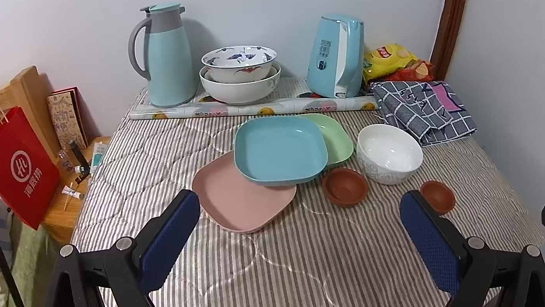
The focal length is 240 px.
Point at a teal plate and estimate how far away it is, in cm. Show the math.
Location: (277, 150)
Endpoints: (234, 151), (326, 151)
Size in the image = 326 - 234 = 92 px
True size: about 14.5 cm
Depth = focal length * true size / size in the image = 240 * 14.5 / 92 = 37.8 cm
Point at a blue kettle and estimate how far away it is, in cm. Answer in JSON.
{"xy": [335, 62], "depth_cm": 54.7}
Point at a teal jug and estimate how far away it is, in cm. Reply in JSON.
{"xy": [168, 72], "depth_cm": 48.3}
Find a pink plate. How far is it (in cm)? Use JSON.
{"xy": [240, 205], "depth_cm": 34.0}
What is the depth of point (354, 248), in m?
0.298
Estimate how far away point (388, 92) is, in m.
0.534
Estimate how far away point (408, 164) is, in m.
0.399
